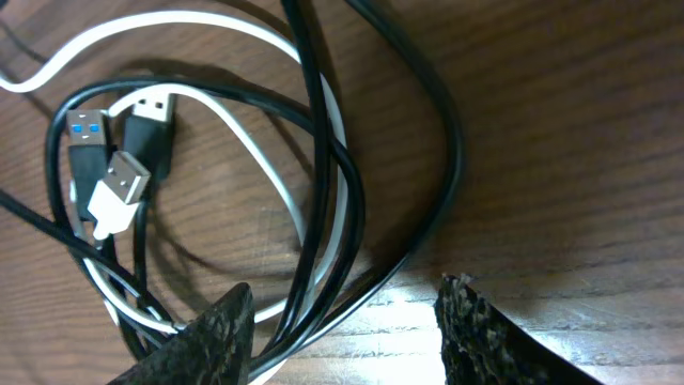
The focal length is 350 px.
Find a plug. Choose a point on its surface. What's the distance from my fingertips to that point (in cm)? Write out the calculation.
Where the fingertips would meet: pixel (338, 318), depth ≈ 9.5 cm
Plug: pixel (120, 188), depth ≈ 10.8 cm
Forward = object depth − fingertip depth = 10.8 − 9.5 = 1.3 cm
Right of the fingertips ≈ -6.9 cm
Down from the fingertips ≈ -3.6 cm
Straight-line distance = √(forward² + right² + down²) = √(1.3² + (-6.9)² + (-3.6)²) = 7.9 cm
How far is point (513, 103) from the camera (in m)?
0.088
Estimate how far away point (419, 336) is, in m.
0.108
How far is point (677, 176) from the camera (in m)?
0.080
